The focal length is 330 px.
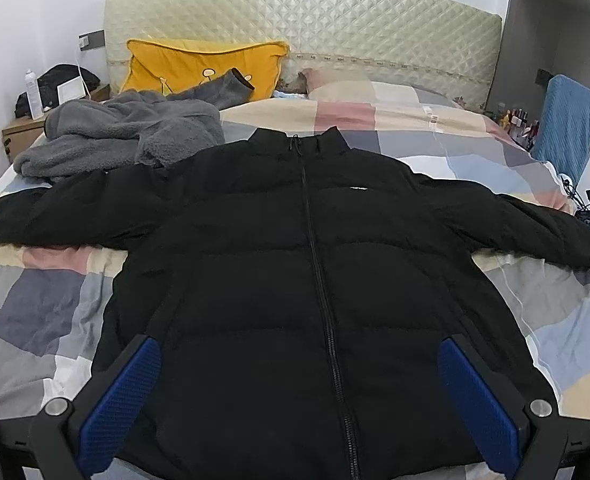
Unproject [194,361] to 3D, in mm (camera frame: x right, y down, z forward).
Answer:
(-101, 121, 303)

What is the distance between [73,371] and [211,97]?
91.8cm

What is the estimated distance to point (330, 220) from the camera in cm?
52.7

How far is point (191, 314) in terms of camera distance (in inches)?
14.01

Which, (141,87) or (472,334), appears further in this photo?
(141,87)

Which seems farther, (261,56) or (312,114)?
(261,56)

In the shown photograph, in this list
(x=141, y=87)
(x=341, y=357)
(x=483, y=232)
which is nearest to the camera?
(x=341, y=357)

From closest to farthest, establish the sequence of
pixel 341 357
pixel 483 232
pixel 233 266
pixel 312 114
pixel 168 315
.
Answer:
pixel 341 357 < pixel 168 315 < pixel 233 266 < pixel 483 232 < pixel 312 114

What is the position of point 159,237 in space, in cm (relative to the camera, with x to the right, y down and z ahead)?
(-21.3, -0.4, 48.7)

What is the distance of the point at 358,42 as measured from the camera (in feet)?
3.761

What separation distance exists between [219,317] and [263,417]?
13.1 centimetres

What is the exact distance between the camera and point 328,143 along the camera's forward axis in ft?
2.297

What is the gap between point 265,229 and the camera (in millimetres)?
507

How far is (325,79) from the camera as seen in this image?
3.686 ft

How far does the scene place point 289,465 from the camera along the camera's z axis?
0.729 ft

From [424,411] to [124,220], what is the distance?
507 millimetres

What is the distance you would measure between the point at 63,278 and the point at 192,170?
318 mm

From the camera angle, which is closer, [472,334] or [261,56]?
[472,334]

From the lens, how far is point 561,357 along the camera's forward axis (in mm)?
362

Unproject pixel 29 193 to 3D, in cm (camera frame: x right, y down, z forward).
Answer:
(-57.6, -10.2, 53.6)

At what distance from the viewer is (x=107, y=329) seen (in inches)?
12.93

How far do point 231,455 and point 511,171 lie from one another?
38.53 inches

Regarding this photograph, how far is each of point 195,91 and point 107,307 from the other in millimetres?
872
